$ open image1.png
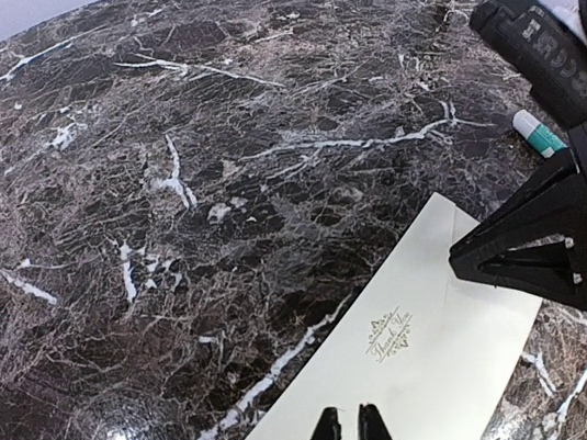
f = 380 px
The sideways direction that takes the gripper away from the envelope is left.
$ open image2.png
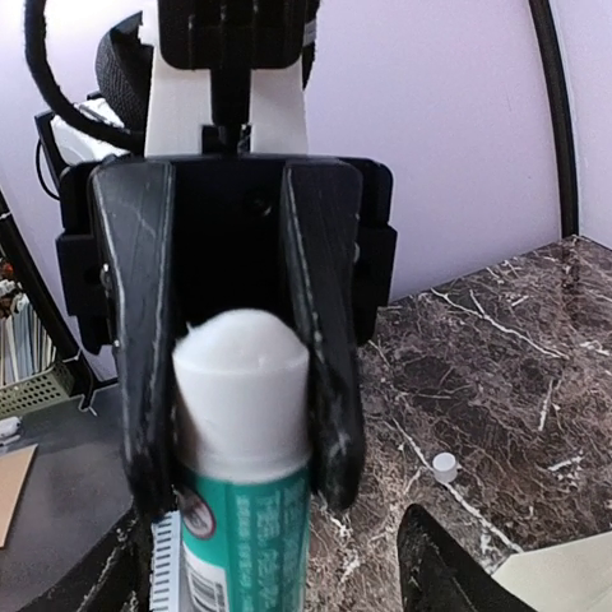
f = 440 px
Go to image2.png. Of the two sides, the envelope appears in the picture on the right.
